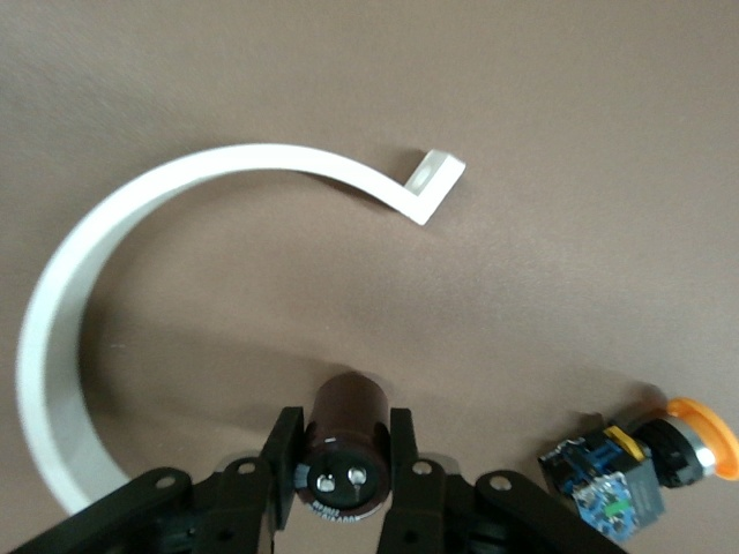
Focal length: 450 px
is the camera less than 8 inches away from the capacitor located at (x=349, y=405)
Write 1 for yes and 0 for no.
1

Say how far the point at (x=682, y=290) is from the capacitor located at (x=349, y=405).
A string stretched from the point at (x=682, y=290) to the capacitor located at (x=349, y=405) would measure 6.6 inches.

How far away does the point at (x=501, y=155) sit from the point where this was shot?
The image puts the point at (x=501, y=155) at a depth of 7.0 inches.

